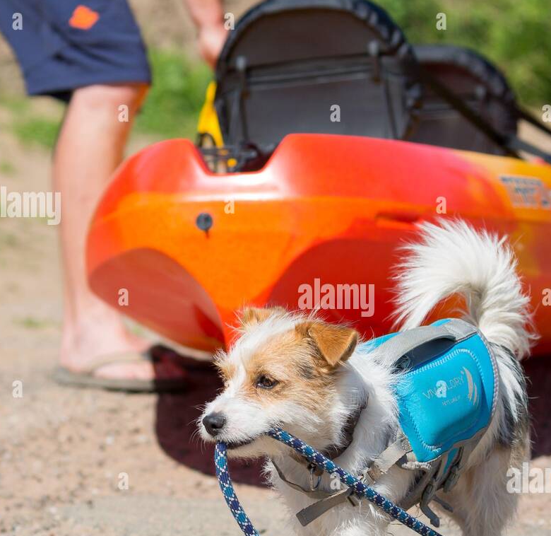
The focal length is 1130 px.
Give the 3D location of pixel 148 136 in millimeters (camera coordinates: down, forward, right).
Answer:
(-1571, 13797, -1520)

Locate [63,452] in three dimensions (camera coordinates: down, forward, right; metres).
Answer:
(0.87, 5.36, -1.00)

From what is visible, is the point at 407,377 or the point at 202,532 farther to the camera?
the point at 202,532

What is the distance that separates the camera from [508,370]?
3.78 metres

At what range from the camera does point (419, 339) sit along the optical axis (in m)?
3.50

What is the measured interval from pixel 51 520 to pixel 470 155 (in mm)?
2511

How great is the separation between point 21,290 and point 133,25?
13.3ft

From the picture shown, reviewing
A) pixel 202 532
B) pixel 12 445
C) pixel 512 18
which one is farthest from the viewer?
pixel 512 18

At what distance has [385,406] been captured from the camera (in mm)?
3340

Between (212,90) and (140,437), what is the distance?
1.79m

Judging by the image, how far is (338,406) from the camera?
10.5ft

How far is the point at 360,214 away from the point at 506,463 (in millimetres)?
1302

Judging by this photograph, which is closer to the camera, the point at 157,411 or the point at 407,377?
the point at 407,377

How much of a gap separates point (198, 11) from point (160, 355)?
1.80 meters

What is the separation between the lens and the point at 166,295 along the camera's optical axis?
5026 millimetres

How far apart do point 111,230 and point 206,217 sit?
0.61 metres

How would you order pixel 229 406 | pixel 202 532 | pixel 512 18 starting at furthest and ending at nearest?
1. pixel 512 18
2. pixel 202 532
3. pixel 229 406

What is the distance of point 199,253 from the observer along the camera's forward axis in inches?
179

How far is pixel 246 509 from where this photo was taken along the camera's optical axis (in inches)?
186

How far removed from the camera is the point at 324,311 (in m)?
4.64

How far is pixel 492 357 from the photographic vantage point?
3633 millimetres

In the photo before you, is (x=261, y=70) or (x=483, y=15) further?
(x=483, y=15)

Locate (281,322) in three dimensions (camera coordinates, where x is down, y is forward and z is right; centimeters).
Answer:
(16, 337, 2)
